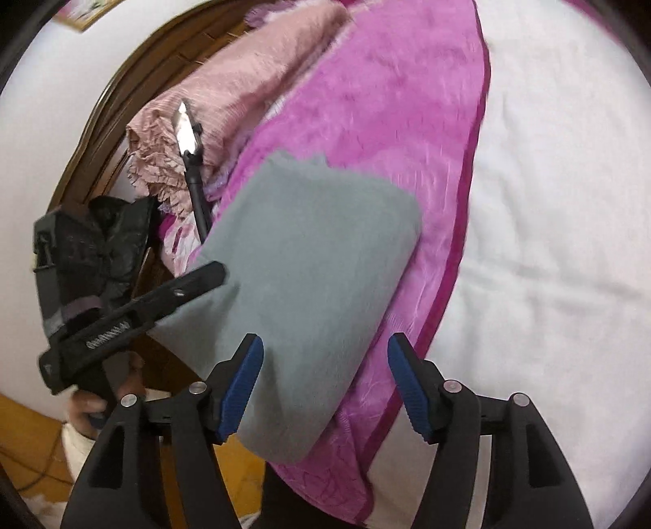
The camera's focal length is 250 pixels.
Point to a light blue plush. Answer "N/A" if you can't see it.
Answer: N/A
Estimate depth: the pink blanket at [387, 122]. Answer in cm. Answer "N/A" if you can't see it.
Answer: approximately 22.0 centimeters
